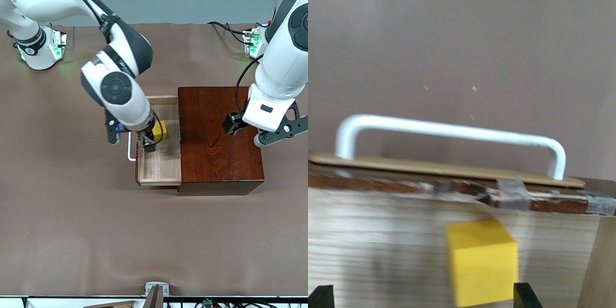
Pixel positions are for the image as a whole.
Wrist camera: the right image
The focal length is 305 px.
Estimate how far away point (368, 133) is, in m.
0.349
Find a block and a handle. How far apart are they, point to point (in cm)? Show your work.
Block: at (482, 260), depth ≈ 21.8 cm
Handle: at (451, 133), depth ≈ 21.5 cm
Difference across the image ≈ 9.3 cm
Depth difference = 21.8 − 21.5 = 0.3 cm
Distance = √(difference across the image² + depth difference²) = √(9.3² + 0.3²) = 9.3 cm
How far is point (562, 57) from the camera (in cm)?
35.4
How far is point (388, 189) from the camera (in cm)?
18.0
